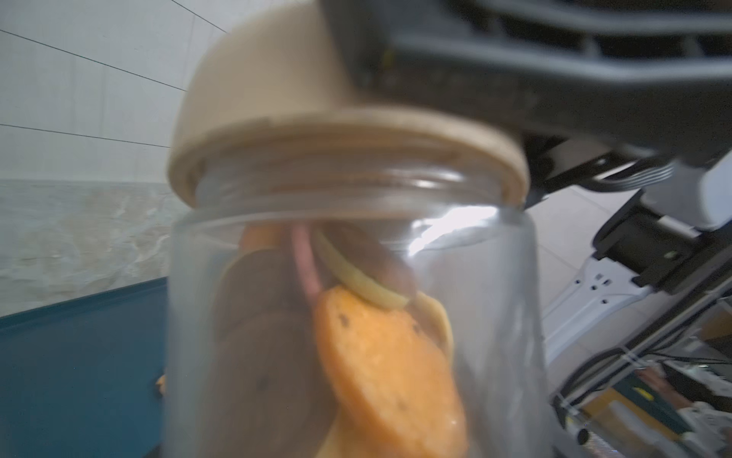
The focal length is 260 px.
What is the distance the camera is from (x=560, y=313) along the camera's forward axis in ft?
1.209

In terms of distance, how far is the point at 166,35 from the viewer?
46.2cm

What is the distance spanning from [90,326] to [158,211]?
264mm

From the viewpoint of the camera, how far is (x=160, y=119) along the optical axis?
0.525 metres

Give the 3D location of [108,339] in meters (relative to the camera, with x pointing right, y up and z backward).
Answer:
(-0.280, -0.106, -0.290)

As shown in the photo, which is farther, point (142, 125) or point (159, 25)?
point (142, 125)

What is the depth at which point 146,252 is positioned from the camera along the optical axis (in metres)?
0.410

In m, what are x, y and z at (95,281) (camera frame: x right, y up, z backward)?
(-0.340, -0.050, -0.335)

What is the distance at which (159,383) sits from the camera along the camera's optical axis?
281 millimetres

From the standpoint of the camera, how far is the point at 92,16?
38.8 cm

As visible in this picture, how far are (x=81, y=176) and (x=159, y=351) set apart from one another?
396 mm

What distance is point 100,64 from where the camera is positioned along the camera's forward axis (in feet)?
1.374

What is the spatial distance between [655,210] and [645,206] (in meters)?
0.010

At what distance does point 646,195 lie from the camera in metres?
0.317

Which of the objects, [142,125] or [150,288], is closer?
[150,288]

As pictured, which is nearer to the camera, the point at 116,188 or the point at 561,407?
the point at 116,188

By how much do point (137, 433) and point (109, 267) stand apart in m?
0.226
